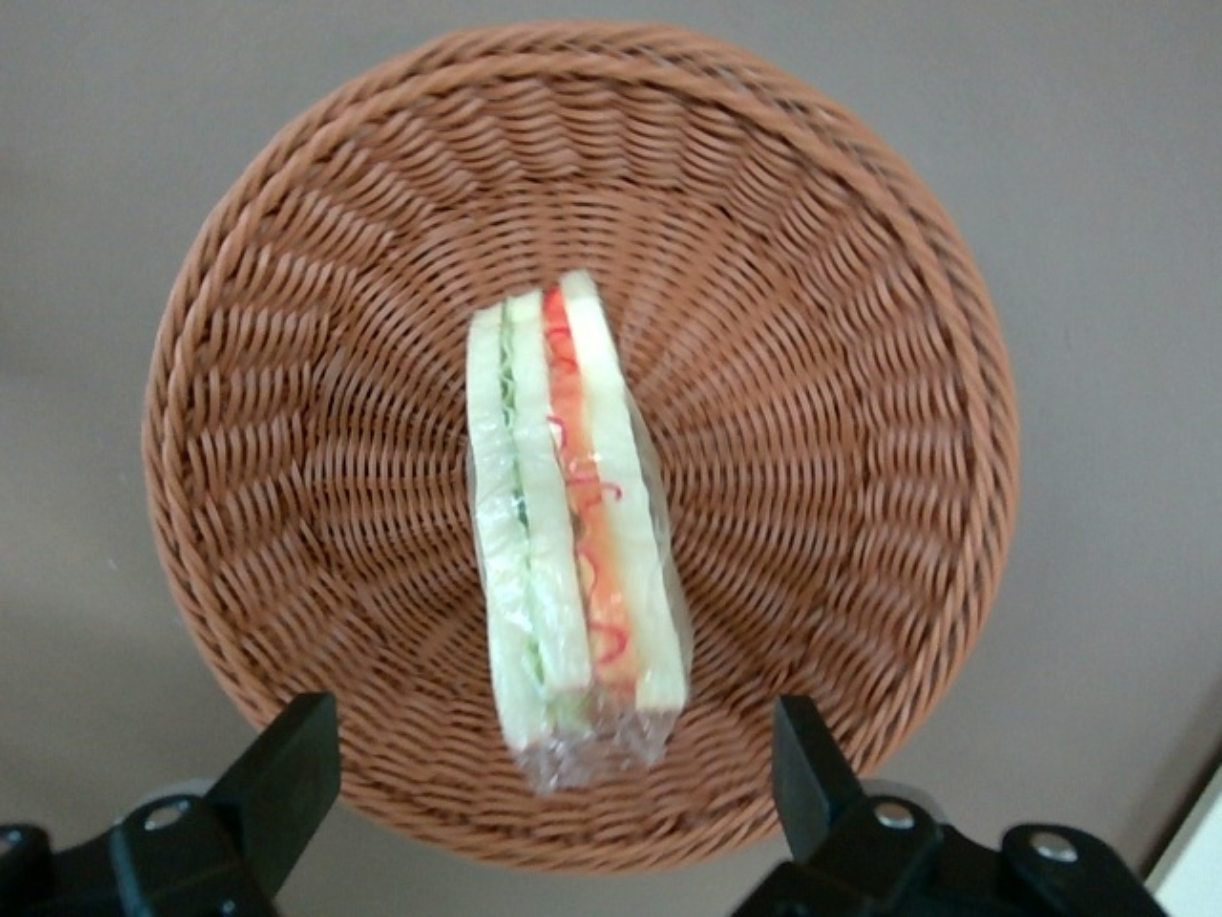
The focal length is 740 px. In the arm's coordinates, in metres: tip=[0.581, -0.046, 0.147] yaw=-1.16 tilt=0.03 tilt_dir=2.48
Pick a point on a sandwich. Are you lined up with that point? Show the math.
Sandwich: pixel (571, 537)
Going straight down, the gripper lands at: (569, 662)
Gap right in the image ≈ 0.000 m
Gap up in the image ≈ 0.025 m
Image right, in the arm's axes = (cos(yaw), sin(yaw)) = (cos(-1.16), sin(-1.16)) = (0.399, -0.917)
Image up, in the arm's axes = (-sin(yaw), cos(yaw)) = (0.917, 0.399)
Move = gap right × image right + gap up × image up = 0.000 × (0.399, -0.917) + 0.025 × (0.917, 0.399) = (0.023, 0.010) m
Goal = tip + move = (0.581, -0.046) + (0.023, 0.010) = (0.604, -0.036) m
Length of the move = √(0.023² + 0.010²) = 0.025 m
Lined up (within 0.02 m)? 0.025 ≥ 0.02, so no
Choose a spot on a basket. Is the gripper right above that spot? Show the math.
Basket: pixel (860, 383)
Going straight down, the gripper lands at: (569, 662)
Gap right in the image ≈ 0.103 m
Gap up in the image ≈ 0.061 m
Image right, in the arm's axes = (cos(yaw), sin(yaw)) = (cos(-1.16), sin(-1.16)) = (0.399, -0.917)
Image up, in the arm's axes = (-sin(yaw), cos(yaw)) = (0.917, 0.399)
Move = gap right × image right + gap up × image up = 0.103 × (0.399, -0.917) + 0.061 × (0.917, 0.399) = (0.097, -0.070) m
Goal = tip + move = (0.581, -0.046) + (0.097, -0.070) = (0.678, -0.116) m
Length of the move = √(0.097² + (-0.070)²) = 0.120 m
Lined up (within 0.02 m)? 0.120 ≥ 0.02, so no
